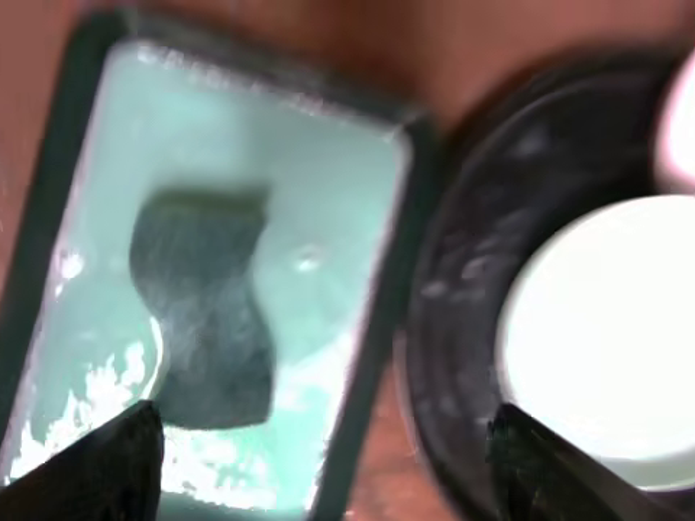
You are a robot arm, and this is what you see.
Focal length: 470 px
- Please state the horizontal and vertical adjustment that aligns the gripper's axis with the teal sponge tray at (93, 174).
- 4.7 inches to the left, 0.2 inches up
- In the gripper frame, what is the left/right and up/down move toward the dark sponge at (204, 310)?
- 2.6 inches to the left, 2.6 inches down
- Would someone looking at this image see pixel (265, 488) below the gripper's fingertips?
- yes
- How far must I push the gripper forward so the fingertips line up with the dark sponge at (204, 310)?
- 5.9 inches
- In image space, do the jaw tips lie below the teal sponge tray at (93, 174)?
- yes
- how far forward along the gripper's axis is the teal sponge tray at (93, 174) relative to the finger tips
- 6.6 inches
